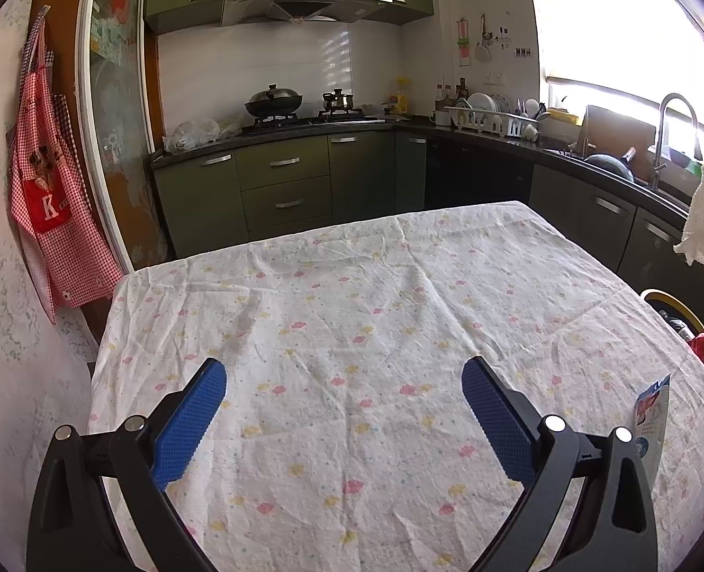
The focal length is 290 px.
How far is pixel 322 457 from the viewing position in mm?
149

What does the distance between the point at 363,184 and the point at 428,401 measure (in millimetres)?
1513

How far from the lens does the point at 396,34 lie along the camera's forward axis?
157.5cm

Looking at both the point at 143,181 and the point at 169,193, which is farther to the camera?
the point at 169,193

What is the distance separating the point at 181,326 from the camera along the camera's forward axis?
0.24 m

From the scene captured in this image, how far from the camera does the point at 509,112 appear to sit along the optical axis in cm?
123.4

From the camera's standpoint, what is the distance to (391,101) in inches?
72.35

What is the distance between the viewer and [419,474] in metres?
0.14

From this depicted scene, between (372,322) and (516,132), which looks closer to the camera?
(372,322)

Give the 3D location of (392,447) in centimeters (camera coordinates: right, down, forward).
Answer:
(2.4, 9.6, 15.3)

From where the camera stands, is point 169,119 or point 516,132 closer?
point 516,132

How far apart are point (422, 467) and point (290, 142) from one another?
1.44 meters

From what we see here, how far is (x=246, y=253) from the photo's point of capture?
0.31m

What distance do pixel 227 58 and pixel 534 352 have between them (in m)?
2.02

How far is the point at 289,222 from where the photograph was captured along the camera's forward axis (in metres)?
1.49

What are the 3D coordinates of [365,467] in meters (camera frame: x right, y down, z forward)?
(0.009, 0.103, 0.143)

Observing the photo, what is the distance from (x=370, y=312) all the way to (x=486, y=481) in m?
0.17

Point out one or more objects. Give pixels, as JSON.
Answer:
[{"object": "wrapper", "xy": [650, 418]}]
